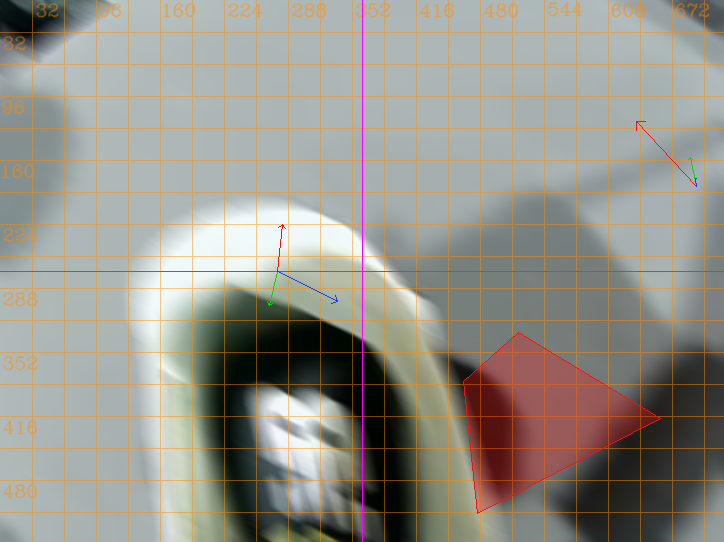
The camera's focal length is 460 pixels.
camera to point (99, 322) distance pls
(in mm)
189

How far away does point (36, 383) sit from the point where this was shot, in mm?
181

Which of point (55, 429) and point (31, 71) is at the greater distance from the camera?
point (31, 71)

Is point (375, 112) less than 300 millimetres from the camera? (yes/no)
yes

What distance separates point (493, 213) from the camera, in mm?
204

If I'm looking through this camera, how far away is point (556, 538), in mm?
168

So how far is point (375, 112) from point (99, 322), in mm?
162

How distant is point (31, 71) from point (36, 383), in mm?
207

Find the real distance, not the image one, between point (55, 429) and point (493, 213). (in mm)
229

